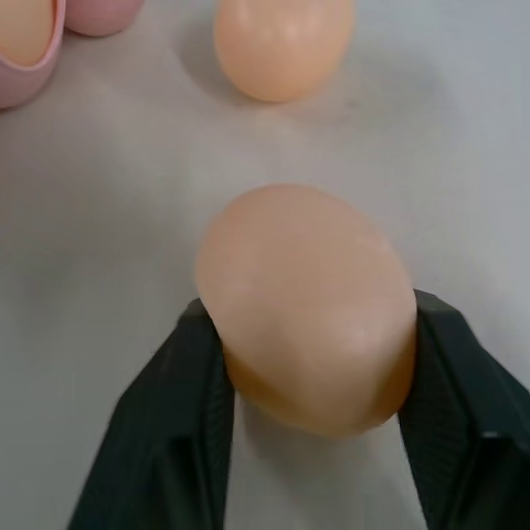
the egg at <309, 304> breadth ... 1.4 inches
